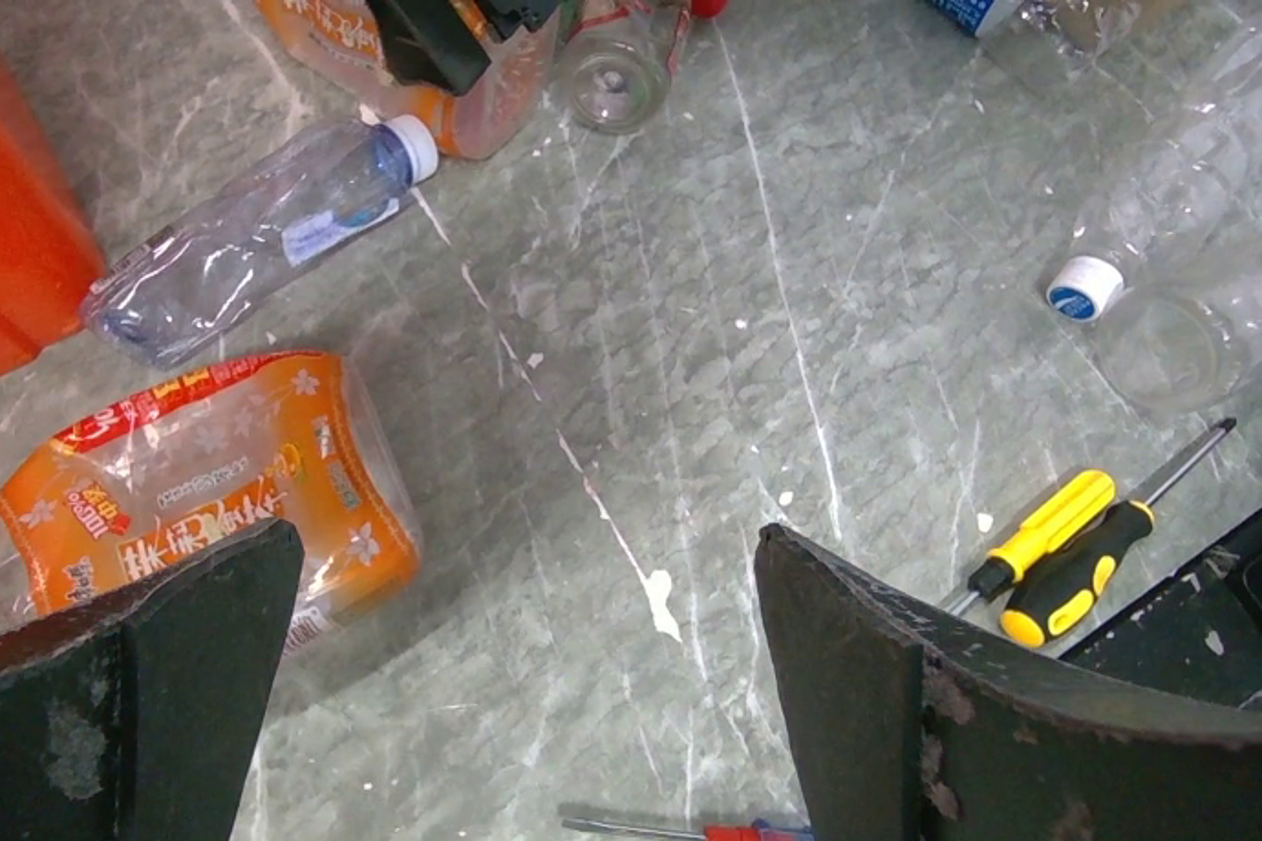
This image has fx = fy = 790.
Operator: What is the real-world size of the bottle at 180,291 at its longest (cm)? A rough figure will do.
Robot: ~17 cm.
Operator: How wide is the bottle at 180,291 from the gripper's point of view (cm)? A rough figure will do.
Robot: ~5 cm.
Operator: I'd like to know the distance between the bottle at 180,291 and the yellow-handled screwdriver at 1058,595. [cm] A rough figure will do.
Robot: ~42 cm.
